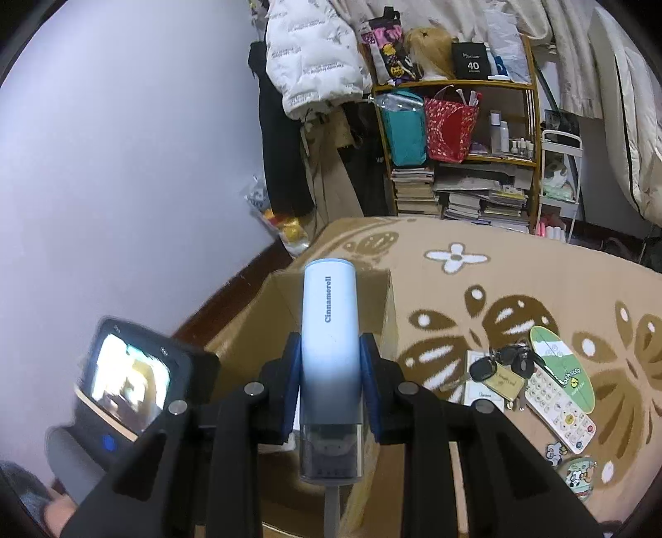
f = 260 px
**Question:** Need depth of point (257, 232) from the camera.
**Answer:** The camera is 1284 mm from point (257, 232).

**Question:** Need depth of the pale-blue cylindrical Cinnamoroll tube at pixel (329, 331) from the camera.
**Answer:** The camera is 110 mm from the pale-blue cylindrical Cinnamoroll tube at pixel (329, 331).

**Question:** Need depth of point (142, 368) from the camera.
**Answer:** The camera is 98 mm from point (142, 368).

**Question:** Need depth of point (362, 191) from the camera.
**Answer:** The camera is 1176 mm from point (362, 191).

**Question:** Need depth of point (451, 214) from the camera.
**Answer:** The camera is 1049 mm from point (451, 214).

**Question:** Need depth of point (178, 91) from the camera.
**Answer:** The camera is 733 mm from point (178, 91).

